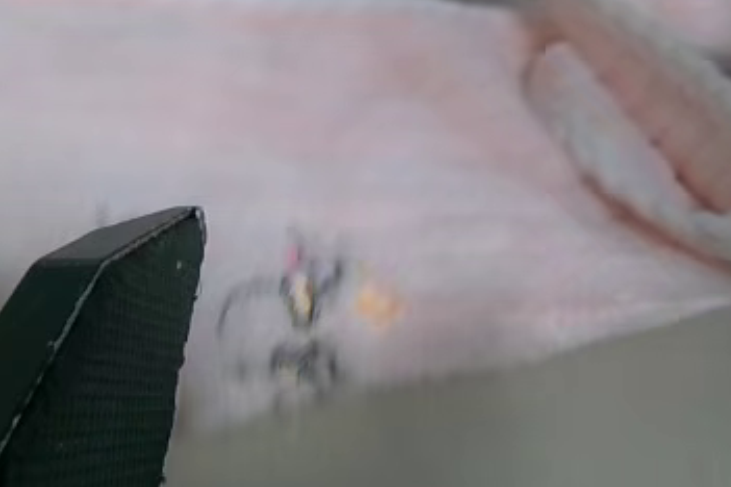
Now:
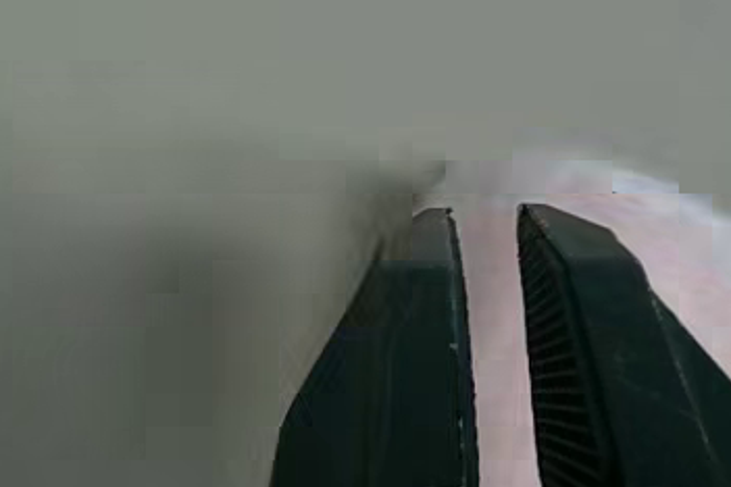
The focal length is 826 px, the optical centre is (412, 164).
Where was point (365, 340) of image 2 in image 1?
on the gripper
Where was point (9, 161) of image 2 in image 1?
out of view
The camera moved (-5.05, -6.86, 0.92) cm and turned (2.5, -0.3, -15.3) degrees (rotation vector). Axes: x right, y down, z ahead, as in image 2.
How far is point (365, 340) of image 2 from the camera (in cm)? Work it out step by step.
In image 1: it moves with the camera, so can't triangulate
Estimated depth ≈ 7.0 cm
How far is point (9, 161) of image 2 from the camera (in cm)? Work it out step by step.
In image 1: out of view, so can't triangulate
Estimated depth ≈ 15.4 cm
